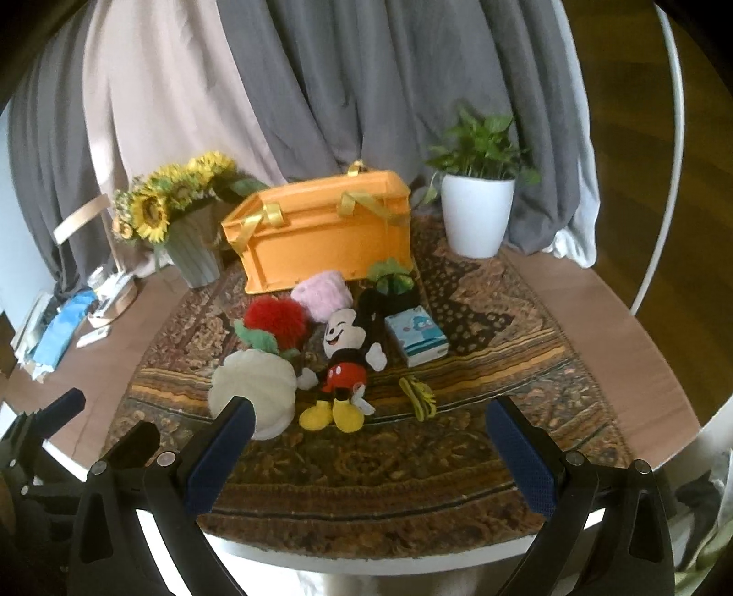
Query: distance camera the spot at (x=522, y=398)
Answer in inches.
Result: 10.6 inches
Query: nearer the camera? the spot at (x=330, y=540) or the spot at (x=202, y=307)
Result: the spot at (x=330, y=540)
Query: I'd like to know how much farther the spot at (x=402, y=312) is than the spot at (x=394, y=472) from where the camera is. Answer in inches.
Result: 5.0 inches
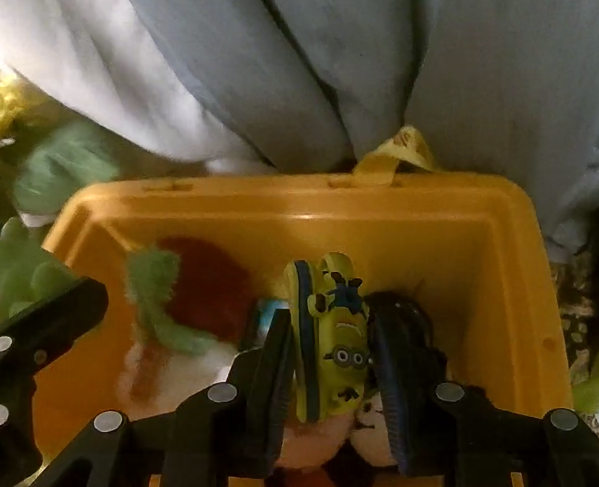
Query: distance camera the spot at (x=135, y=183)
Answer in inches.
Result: 9.5 inches
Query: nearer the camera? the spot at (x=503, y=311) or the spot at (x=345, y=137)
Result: the spot at (x=503, y=311)
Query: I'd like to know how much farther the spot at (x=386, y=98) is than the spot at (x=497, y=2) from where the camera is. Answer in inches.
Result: 4.2 inches
